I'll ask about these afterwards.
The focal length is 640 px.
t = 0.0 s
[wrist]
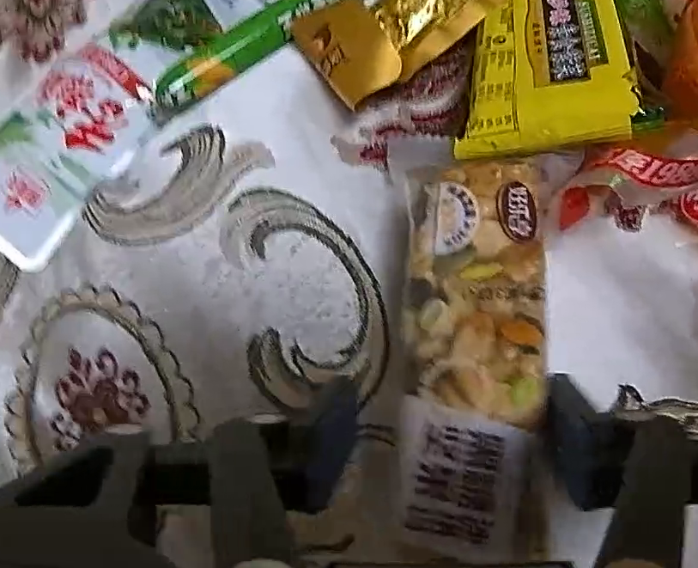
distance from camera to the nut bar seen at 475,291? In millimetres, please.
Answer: 150 millimetres
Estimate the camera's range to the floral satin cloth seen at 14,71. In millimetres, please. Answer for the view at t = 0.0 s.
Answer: 270 millimetres
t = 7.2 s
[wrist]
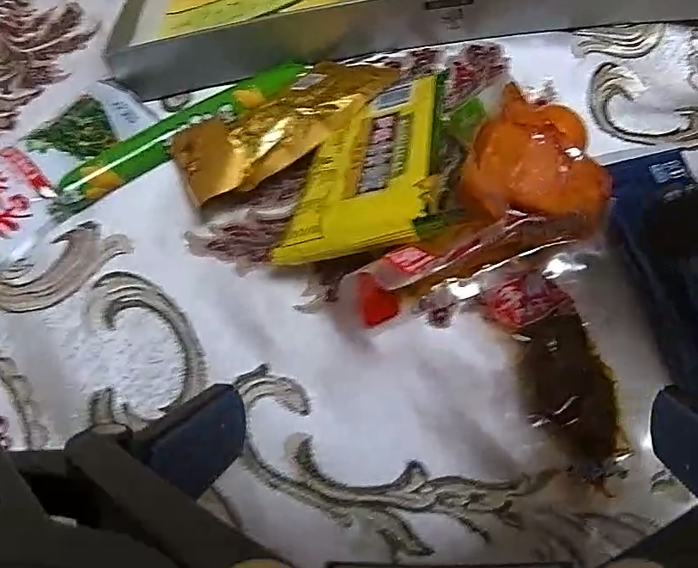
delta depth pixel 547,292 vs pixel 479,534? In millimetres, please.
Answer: 50 millimetres
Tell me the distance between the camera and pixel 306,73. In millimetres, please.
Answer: 304 millimetres
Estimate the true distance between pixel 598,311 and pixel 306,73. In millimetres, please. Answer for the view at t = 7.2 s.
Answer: 182 millimetres
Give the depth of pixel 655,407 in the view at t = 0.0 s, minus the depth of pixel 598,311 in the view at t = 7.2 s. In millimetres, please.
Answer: -54 millimetres
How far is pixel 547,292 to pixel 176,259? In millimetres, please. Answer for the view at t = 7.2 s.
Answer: 138 millimetres
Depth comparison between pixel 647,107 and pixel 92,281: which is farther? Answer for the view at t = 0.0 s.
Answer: pixel 92,281
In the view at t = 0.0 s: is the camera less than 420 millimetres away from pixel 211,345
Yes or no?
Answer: yes
